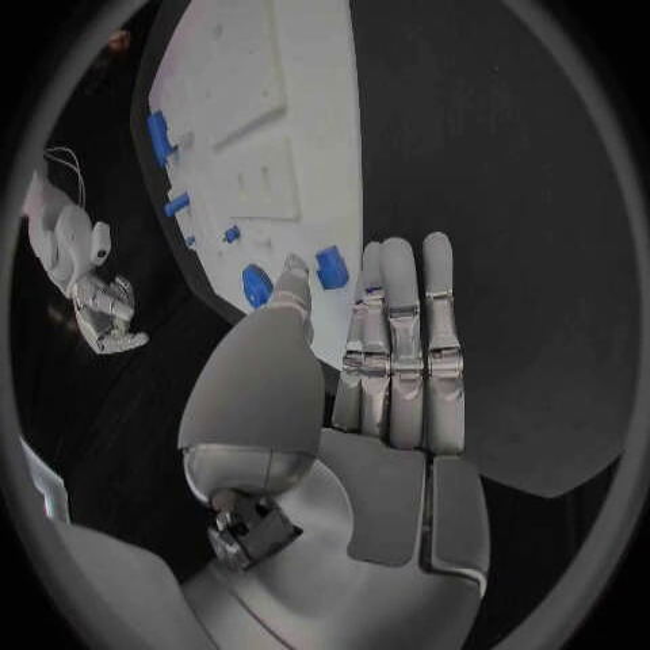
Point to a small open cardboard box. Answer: I don't see any small open cardboard box in this image.
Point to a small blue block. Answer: column 331, row 264
